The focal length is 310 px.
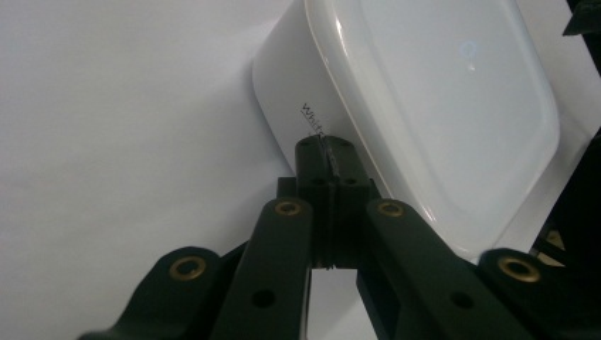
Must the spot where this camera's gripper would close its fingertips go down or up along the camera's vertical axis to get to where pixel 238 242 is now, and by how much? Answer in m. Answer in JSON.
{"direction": "down", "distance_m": 0.034}

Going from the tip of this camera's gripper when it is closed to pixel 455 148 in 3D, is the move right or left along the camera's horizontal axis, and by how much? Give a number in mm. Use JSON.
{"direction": "right", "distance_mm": 50}

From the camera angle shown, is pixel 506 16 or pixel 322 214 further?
pixel 506 16

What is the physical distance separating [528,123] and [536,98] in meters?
0.02

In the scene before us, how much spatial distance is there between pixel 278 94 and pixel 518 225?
229 millimetres

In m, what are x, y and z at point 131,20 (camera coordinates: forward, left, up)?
(0.117, 0.065, 0.058)

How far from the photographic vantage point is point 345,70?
90mm

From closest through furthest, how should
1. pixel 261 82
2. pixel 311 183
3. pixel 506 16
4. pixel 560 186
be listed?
1. pixel 311 183
2. pixel 261 82
3. pixel 506 16
4. pixel 560 186

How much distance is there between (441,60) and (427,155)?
0.04 m

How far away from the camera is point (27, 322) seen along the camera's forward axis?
8.8 centimetres

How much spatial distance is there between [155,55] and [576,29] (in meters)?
0.28

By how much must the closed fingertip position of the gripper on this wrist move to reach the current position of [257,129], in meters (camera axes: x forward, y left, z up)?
(0.029, 0.024, 0.013)

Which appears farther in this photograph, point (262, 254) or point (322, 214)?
point (322, 214)

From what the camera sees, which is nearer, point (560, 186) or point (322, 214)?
point (322, 214)

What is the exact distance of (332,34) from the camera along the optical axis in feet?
0.29

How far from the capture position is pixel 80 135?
10.2 centimetres

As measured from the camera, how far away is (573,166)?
313 millimetres

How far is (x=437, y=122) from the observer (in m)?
0.10

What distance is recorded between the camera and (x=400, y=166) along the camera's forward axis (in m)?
0.09

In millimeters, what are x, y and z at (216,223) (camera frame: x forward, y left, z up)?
(121, 33, -21)

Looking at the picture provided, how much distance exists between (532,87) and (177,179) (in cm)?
18.0

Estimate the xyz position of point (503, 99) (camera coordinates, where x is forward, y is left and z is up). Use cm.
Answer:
(13.9, -9.2, 3.2)

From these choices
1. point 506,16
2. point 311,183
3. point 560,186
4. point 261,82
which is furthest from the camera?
point 560,186

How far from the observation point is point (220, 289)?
61mm

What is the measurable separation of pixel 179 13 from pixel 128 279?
0.346ft

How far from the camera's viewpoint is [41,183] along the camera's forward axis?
0.310 feet

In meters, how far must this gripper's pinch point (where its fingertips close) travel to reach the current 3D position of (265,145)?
0.04
